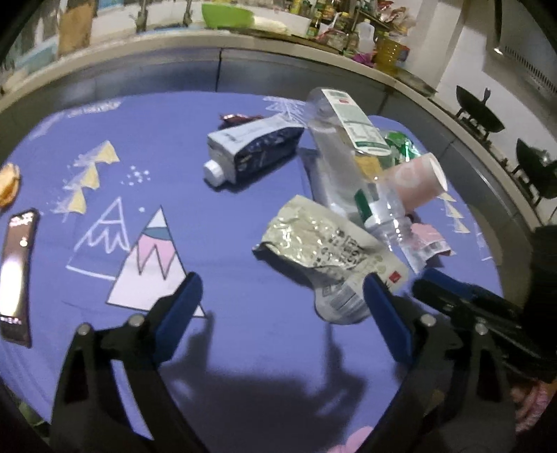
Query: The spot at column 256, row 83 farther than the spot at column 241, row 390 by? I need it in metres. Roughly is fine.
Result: 0.45
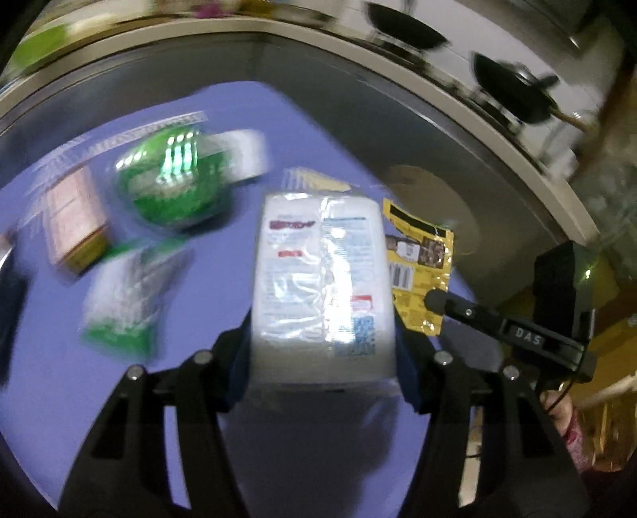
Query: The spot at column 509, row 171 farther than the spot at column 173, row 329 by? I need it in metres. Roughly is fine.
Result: 0.28
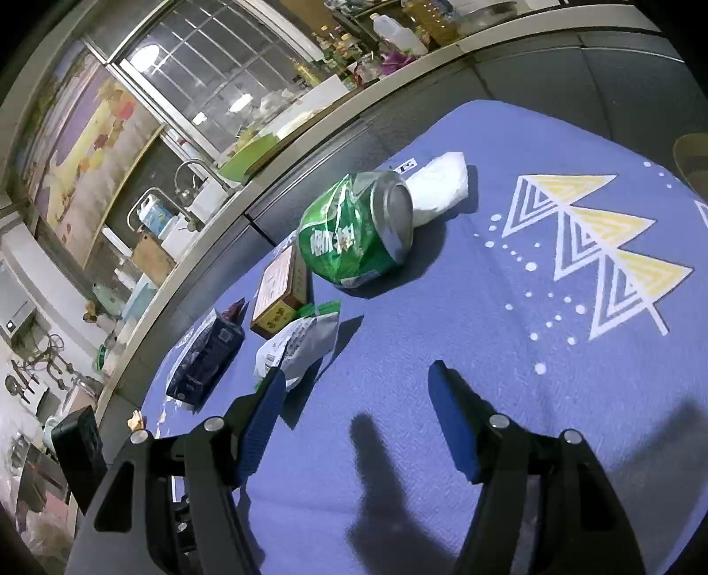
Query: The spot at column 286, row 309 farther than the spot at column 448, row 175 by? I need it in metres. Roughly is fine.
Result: 0.04
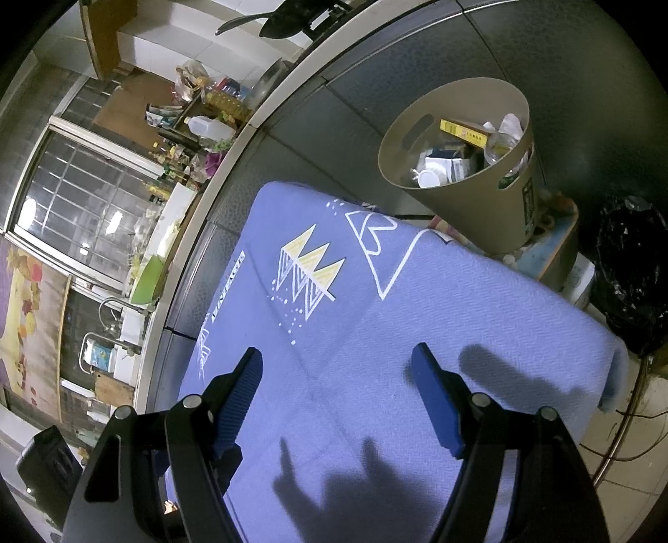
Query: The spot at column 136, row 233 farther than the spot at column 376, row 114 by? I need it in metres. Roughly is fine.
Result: 0.48
